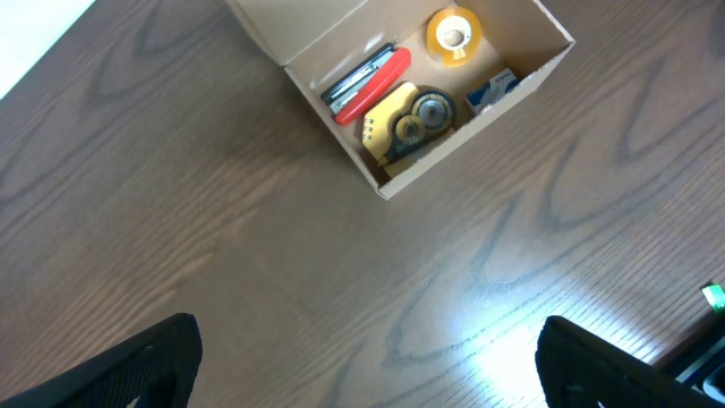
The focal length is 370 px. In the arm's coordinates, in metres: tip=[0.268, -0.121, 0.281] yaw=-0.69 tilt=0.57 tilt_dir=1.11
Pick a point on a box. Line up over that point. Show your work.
Box: at (318, 35)
Spot straight below the gripper: (403, 266)
Gap right in the picture ≈ -0.067 m
Gap up in the picture ≈ 0.195 m
Picture right, in the arm's axes = (cos(yaw), sin(yaw)) = (cos(-0.69), sin(-0.69)) = (0.771, -0.637)
Picture up, in the arm's axes = (-sin(yaw), cos(yaw)) = (0.637, 0.771)
Move = gap right × picture right + gap up × picture up = -0.067 × (0.771, -0.637) + 0.195 × (0.637, 0.771) = (0.073, 0.193) m
New position = tip + move = (0.268, -0.121) + (0.073, 0.193) = (0.341, 0.072) m
Distance to move = √(0.073² + 0.193²) = 0.206 m
Lined up already (within 0.02 m)? 0.206 ≥ 0.02, so no
